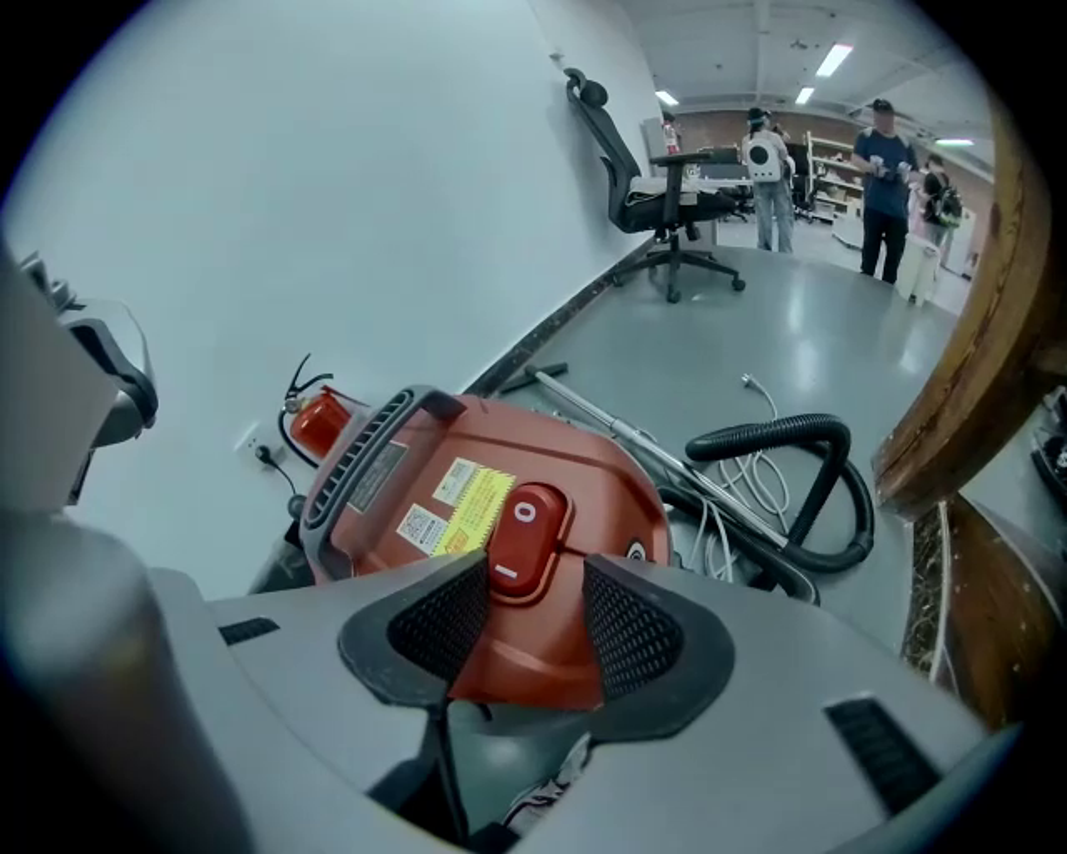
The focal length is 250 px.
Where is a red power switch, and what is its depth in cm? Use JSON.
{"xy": [525, 541], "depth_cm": 12.3}
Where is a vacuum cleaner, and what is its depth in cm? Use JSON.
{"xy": [419, 476], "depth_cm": 15.1}
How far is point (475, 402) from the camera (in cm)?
18.6
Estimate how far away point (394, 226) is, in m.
0.492
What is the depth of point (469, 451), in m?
0.153
